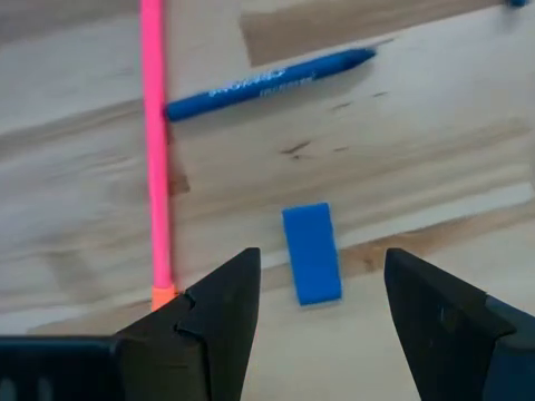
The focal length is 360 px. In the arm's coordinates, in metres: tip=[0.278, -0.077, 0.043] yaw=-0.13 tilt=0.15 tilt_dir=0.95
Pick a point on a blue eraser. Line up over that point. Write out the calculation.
Blue eraser: at (311, 253)
Where the gripper would land: (311, 221)
Offset right in the picture ≈ 0.000 m
Offset up in the picture ≈ -0.015 m
Picture right, in the arm's axes = (cos(yaw), sin(yaw)) = (cos(-0.13), sin(-0.13)) = (0.992, -0.130)
Picture up, in the arm's axes = (-sin(yaw), cos(yaw)) = (0.130, 0.992)
Move = offset right × picture right + offset up × picture up = 0.000 × (0.992, -0.130) + (-0.015) × (0.130, 0.992) = (-0.002, -0.015) m
Target = tip + move = (0.278, -0.077) + (-0.002, -0.015) = (0.276, -0.092) m
Length of the move = √((-0.002)² + (-0.015)²) = 0.015 m
Lined up already (within 0.02 m)? 0.015 < 0.02, so yes
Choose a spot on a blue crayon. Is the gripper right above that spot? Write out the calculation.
Blue crayon: at (270, 81)
Where the gripper would land: (311, 221)
Offset right in the picture ≈ -0.017 m
Offset up in the picture ≈ 0.059 m
Picture right, in the arm's axes = (cos(yaw), sin(yaw)) = (cos(-0.13), sin(-0.13)) = (0.992, -0.130)
Picture up, in the arm's axes = (-sin(yaw), cos(yaw)) = (0.130, 0.992)
Move = offset right × picture right + offset up × picture up = -0.017 × (0.992, -0.130) + 0.059 × (0.130, 0.992) = (-0.009, 0.061) m
Target = tip + move = (0.278, -0.077) + (-0.009, 0.061) = (0.269, -0.016) m
Length of the move = √((-0.009)² + 0.061²) = 0.062 m
Lined up (within 0.02 m)? 0.062 ≥ 0.02, so no
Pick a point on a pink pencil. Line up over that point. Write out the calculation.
Pink pencil: at (155, 156)
Where the gripper would land: (311, 221)
Offset right in the picture ≈ -0.066 m
Offset up in the picture ≈ 0.030 m
Picture right, in the arm's axes = (cos(yaw), sin(yaw)) = (cos(-0.13), sin(-0.13)) = (0.992, -0.130)
Picture up, in the arm's axes = (-sin(yaw), cos(yaw)) = (0.130, 0.992)
Move = offset right × picture right + offset up × picture up = -0.066 × (0.992, -0.130) + 0.030 × (0.130, 0.992) = (-0.062, 0.038) m
Target = tip + move = (0.278, -0.077) + (-0.062, 0.038) = (0.216, -0.039) m
Length of the move = √((-0.062)² + 0.038²) = 0.073 m
Lined up already (within 0.02 m)? 0.073 ≥ 0.02, so no
